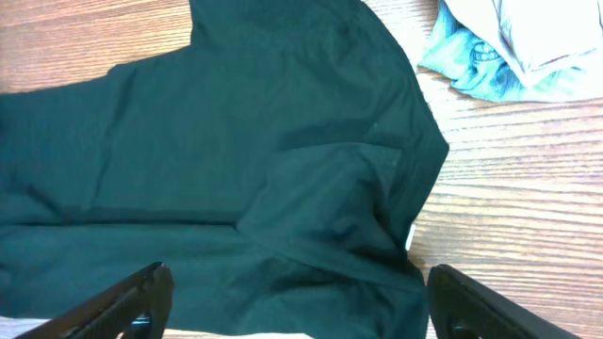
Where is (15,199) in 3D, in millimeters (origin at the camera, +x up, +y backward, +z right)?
(-43, -419, -392)

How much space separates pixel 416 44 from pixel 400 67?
1.07 inches

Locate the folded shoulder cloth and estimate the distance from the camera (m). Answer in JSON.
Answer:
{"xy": [329, 208], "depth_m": 0.296}

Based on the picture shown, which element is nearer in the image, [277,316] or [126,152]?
[277,316]

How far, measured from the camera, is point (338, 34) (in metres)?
0.31

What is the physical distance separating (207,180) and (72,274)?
246 mm

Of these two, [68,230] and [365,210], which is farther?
[68,230]

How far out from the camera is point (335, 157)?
0.29 m

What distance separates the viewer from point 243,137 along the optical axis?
0.34 meters

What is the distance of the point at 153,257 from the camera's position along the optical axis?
377mm

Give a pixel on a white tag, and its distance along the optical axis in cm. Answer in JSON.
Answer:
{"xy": [411, 235], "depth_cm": 30.1}

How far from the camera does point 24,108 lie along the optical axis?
0.42 m

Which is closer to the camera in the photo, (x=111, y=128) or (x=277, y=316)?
(x=277, y=316)

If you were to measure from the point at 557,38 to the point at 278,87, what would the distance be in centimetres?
23.1

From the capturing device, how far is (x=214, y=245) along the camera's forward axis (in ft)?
1.16

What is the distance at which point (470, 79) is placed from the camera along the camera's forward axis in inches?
10.22

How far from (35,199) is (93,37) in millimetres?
236

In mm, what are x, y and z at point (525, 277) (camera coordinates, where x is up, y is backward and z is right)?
(-101, -280, 210)

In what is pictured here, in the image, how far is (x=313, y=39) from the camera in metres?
0.32
